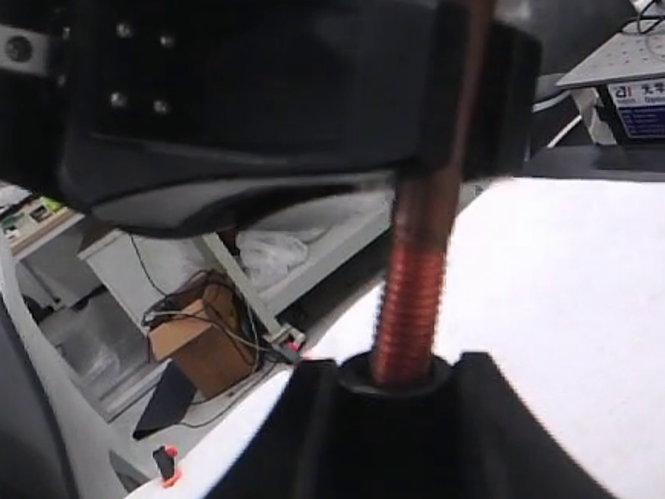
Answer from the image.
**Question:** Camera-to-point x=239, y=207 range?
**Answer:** Around 0.13 m.

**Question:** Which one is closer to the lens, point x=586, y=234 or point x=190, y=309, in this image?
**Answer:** It looks like point x=586, y=234 is nearer.

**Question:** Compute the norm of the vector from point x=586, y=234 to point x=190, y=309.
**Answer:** Estimated: 1.68 m.

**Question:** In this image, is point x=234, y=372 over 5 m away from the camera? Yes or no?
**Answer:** no

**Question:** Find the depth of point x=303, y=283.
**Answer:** About 2.18 m.

